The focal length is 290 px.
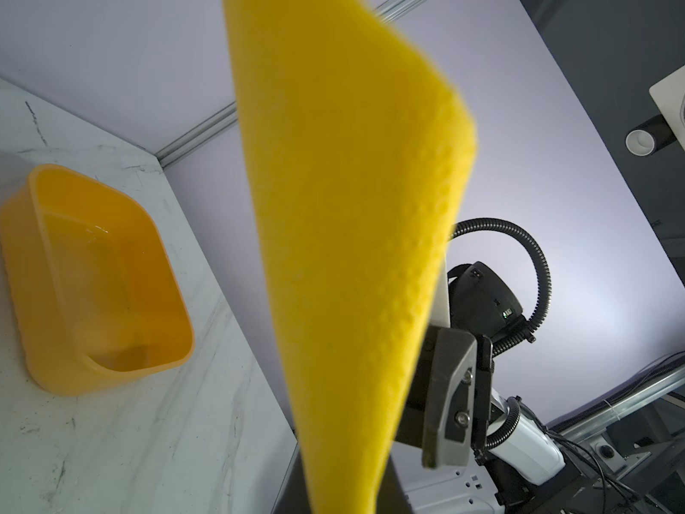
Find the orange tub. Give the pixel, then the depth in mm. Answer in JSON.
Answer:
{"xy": [31, 285], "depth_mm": 274}

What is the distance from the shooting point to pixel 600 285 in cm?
67.0

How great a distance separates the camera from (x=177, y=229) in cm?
62.7

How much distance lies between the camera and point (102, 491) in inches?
11.04

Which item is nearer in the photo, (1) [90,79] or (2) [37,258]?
(2) [37,258]

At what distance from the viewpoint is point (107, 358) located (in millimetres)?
346

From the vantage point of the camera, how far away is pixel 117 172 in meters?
0.53

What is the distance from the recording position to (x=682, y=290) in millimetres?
654

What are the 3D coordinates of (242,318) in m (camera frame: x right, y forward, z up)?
(-0.250, 0.733, -0.144)

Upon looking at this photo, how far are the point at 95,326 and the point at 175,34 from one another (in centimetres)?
46.7

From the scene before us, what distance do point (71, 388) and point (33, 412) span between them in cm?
2.9

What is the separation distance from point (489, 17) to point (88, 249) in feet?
3.05

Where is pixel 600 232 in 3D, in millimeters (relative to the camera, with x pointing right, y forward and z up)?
(605, 669, 54)

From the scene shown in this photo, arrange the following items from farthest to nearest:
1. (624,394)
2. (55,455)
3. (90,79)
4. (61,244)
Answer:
(624,394) > (90,79) > (61,244) > (55,455)

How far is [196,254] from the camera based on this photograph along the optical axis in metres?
0.65

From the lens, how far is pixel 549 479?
35.5 centimetres

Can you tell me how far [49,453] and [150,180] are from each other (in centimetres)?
50.6

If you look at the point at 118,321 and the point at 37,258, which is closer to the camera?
the point at 37,258
